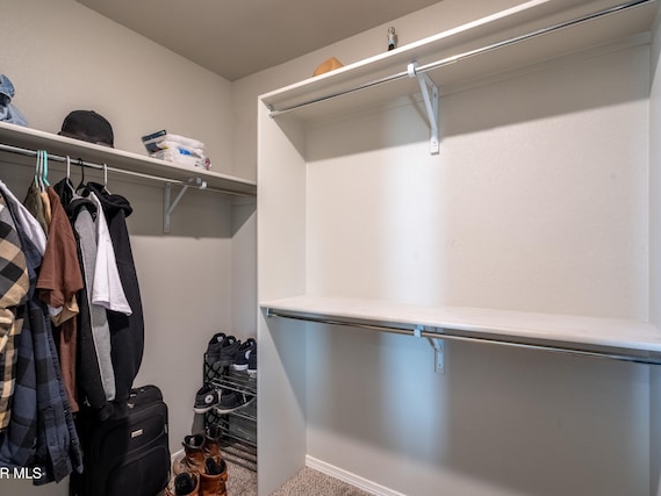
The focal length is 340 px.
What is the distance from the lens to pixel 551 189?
1307mm

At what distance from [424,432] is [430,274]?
2.42ft

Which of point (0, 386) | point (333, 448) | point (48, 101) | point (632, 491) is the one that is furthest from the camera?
point (333, 448)

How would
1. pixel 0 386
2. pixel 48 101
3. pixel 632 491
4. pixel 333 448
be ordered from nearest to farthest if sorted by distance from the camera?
pixel 0 386 → pixel 632 491 → pixel 48 101 → pixel 333 448

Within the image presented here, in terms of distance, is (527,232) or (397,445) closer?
(527,232)

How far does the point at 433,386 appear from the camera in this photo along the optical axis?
1.55m

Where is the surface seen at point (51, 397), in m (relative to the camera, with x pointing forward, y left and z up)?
(1.06, 0.87, -0.47)

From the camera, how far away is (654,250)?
1.07 m

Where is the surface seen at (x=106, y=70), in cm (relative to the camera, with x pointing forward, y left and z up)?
(169, 111, 88)

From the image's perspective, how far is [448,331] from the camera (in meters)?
1.35

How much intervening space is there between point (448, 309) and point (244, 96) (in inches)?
72.8

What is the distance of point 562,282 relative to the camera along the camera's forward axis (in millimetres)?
1287

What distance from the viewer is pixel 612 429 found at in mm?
1206

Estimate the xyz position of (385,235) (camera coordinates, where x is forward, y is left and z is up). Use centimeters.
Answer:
(168, -27, 6)

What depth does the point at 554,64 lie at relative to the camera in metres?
1.29

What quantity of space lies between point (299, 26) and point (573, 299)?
1.77 m

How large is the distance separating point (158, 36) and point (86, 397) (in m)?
1.79

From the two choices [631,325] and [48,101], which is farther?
[48,101]

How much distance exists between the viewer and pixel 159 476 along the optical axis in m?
1.60

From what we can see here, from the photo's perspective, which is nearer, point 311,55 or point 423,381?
point 423,381

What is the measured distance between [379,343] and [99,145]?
147 centimetres

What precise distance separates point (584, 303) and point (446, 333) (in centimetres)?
51

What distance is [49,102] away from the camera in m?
1.50
